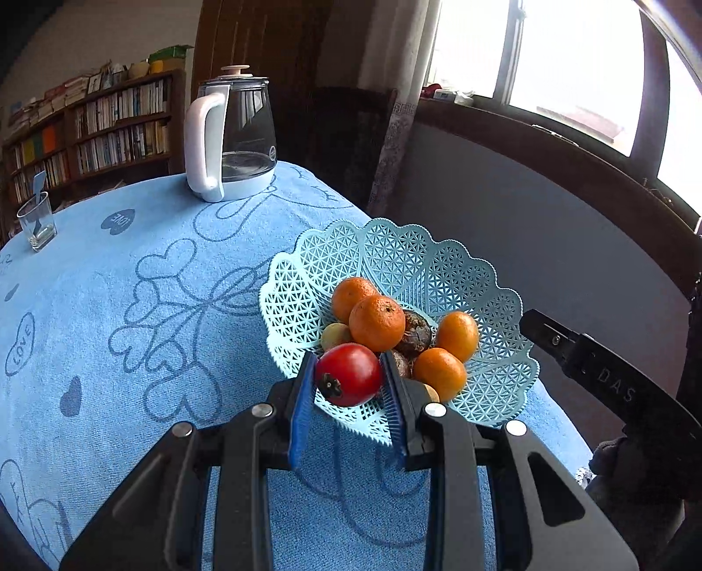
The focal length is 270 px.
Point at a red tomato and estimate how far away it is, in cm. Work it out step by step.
Location: (347, 373)
Edges: (319, 390), (378, 360)
Size in the image = √((378 − 319)² + (390 − 360)²) = 66 px
Actual size ≈ 2.8 cm
Depth = focal length × actual size / size in the image = 270 × 2.8 / 66 = 11.5 cm
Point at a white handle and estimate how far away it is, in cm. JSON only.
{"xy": [203, 135], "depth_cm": 24.6}
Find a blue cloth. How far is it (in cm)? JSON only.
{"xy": [132, 328], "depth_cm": 17.6}
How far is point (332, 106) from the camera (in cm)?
104.6
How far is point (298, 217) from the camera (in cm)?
33.8
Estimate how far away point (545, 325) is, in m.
0.127
